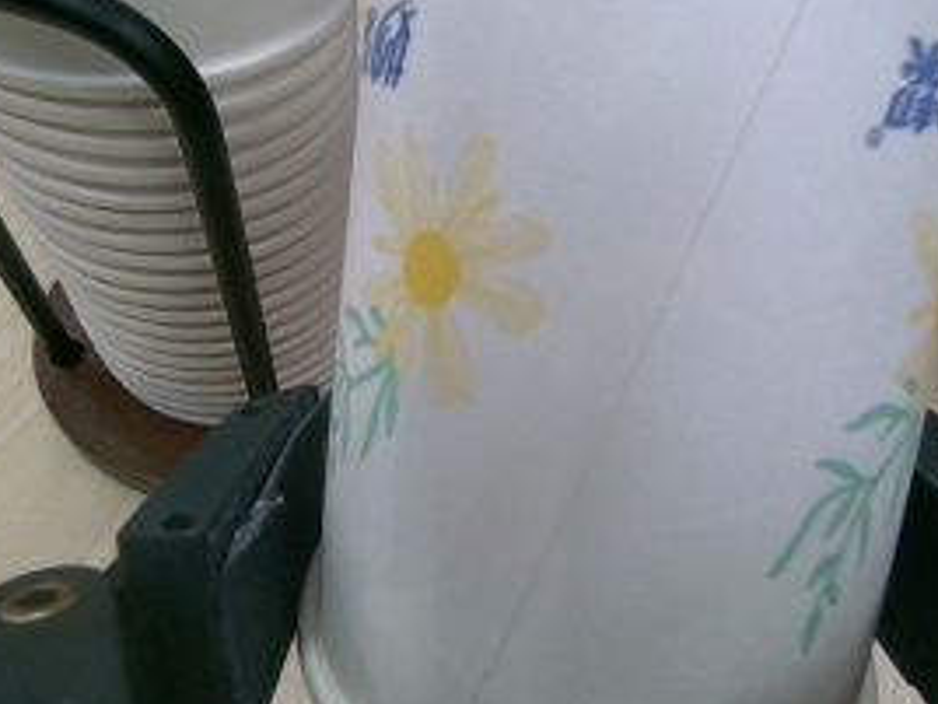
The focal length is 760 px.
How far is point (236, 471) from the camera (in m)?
0.072
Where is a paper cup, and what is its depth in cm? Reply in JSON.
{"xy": [670, 148], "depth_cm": 4.5}
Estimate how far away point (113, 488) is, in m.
0.192
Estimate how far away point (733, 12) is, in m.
0.043
